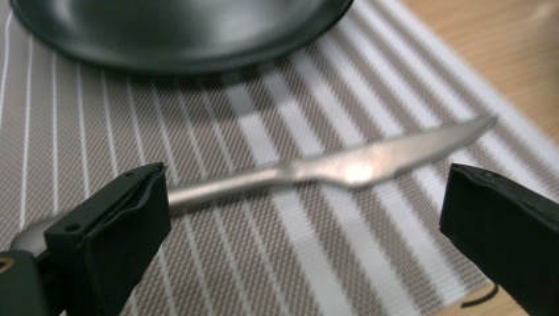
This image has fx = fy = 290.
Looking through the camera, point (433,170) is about 14 cm away.
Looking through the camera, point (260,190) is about 13 cm away.
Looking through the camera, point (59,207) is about 12 cm away.
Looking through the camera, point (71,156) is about 14 cm away.
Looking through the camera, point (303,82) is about 17 cm away.
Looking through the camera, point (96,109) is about 15 cm away.
